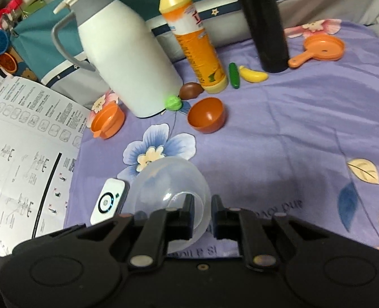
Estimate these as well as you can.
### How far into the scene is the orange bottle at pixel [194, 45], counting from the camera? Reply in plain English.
The orange bottle at pixel [194, 45] lies at roughly 31.8 cm from the camera.

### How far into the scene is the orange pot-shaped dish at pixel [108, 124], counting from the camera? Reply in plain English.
The orange pot-shaped dish at pixel [108, 124] lies at roughly 46.1 cm from the camera.

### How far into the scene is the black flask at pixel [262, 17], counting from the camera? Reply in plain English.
The black flask at pixel [262, 17] lies at roughly 28.0 cm from the camera.

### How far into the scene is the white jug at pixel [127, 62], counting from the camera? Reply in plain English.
The white jug at pixel [127, 62] lies at roughly 35.5 cm from the camera.

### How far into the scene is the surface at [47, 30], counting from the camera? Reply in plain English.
The surface at [47, 30] lies at roughly 44.2 cm from the camera.

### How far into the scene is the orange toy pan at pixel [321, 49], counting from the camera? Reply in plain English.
The orange toy pan at pixel [321, 49] lies at roughly 33.3 cm from the camera.

